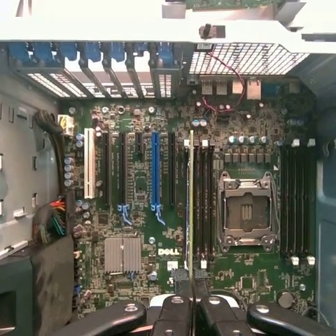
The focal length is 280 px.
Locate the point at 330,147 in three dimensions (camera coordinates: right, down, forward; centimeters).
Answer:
(19.6, -2.5, 32.4)

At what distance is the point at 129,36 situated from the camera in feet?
0.67

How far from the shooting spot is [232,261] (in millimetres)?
350

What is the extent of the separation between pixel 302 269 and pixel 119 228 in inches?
9.60

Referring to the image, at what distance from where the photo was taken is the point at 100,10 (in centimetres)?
36.7

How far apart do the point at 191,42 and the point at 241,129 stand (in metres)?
0.17

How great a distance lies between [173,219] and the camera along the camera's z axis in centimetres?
35.1

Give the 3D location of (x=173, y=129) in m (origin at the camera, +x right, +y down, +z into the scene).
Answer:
(0.007, -0.049, 0.353)

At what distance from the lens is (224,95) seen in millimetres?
347

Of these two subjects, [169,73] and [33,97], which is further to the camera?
[33,97]

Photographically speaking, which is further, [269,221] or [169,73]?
[269,221]

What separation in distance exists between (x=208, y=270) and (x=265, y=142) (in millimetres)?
180

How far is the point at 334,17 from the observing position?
37.0 cm

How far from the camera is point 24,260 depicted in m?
0.23

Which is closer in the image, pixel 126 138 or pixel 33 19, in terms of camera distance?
pixel 33 19

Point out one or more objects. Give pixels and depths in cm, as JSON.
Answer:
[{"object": "processor socket", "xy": [247, 211], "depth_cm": 34.9}]

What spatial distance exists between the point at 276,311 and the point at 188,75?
0.28 metres

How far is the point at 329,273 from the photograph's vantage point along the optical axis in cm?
32.2
